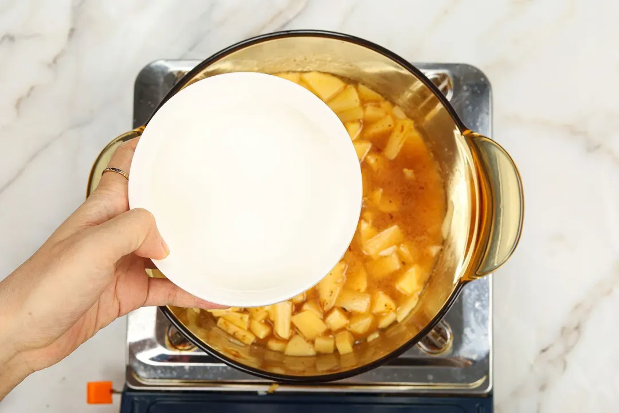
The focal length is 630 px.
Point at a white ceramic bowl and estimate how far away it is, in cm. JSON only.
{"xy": [247, 187], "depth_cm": 37.8}
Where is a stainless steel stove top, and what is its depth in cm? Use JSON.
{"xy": [409, 372], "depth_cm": 48.3}
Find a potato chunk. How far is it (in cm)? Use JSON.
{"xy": [331, 286], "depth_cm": 45.0}
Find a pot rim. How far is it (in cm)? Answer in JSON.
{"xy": [449, 299], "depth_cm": 41.9}
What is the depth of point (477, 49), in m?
0.54
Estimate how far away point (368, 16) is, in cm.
54.0
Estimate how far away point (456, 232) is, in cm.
45.2
